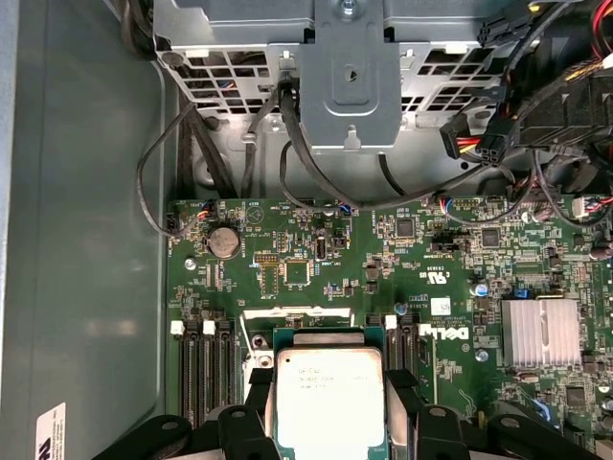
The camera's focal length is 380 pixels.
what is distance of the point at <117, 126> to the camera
The camera sees the point at <117, 126> at a depth of 19.9cm.
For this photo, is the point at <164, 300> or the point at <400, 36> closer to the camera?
When the point at <164, 300> and the point at <400, 36> are compared by distance to the camera, the closer is the point at <400, 36>.
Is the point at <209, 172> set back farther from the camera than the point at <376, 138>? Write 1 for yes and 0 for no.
1
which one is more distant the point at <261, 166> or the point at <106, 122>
As for the point at <261, 166> and the point at <106, 122>, the farther away is the point at <261, 166>.
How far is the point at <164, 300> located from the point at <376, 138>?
Straight-line distance, the point at <164, 300> to the point at <376, 138>: 17.4cm.
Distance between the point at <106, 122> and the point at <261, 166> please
The direct distance between the point at <106, 122> and the point at <261, 166> works out to 11.3cm.
